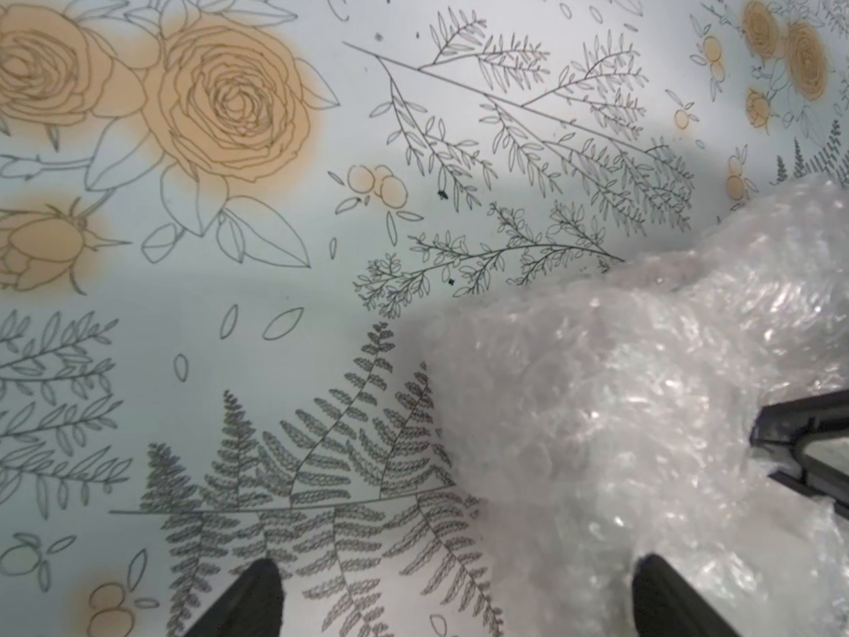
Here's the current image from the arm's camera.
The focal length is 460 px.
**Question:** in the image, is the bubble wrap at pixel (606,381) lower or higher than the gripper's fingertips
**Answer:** higher

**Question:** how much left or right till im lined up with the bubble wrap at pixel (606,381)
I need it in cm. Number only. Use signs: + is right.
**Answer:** 3

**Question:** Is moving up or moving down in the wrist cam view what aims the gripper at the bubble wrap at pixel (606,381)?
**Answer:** up

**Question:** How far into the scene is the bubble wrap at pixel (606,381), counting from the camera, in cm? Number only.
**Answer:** 10

